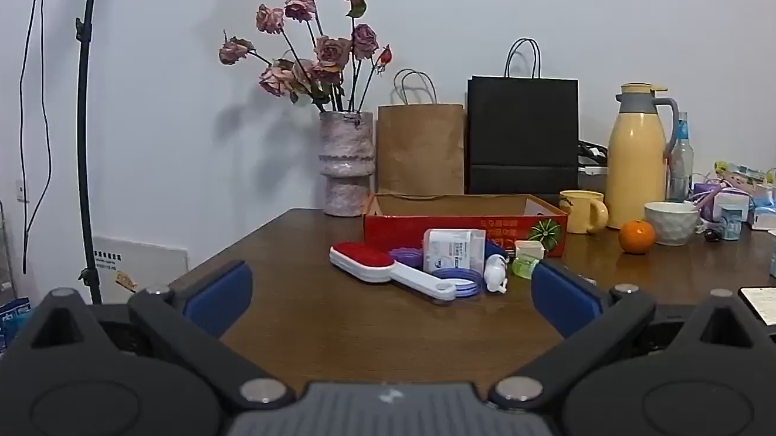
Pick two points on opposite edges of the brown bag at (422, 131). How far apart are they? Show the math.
Real size ≈ 20.8 cm
Opposite edges: (377, 131), (464, 132)
Size in the image = sqrt((464 - 377)^2 + (132 - 131)^2) = 87 px
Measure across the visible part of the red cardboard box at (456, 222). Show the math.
Real size ≈ 32.5 cm
Opposite edges: (363, 220), (566, 226)
Size in the image = sqrt((566 - 363)^2 + (226 - 220)^2) = 203 px
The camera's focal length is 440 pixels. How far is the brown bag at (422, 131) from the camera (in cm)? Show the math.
Distance = focal length * real size / size in the image = 440 * 20.8 / 87 = 105.2 cm
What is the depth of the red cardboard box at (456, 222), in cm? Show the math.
Distance = focal length * real size / size in the image = 440 * 32.5 / 203 = 70.4 cm
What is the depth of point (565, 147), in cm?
93.8
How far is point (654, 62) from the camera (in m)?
1.017
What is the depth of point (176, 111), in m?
1.140
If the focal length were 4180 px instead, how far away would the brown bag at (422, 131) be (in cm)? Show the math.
Distance = focal length * real size / size in the image = 4180 * 20.8 / 87 = 999.4 cm
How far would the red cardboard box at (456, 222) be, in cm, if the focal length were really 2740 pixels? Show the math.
Distance = focal length * real size / size in the image = 2740 * 32.5 / 203 = 438.7 cm
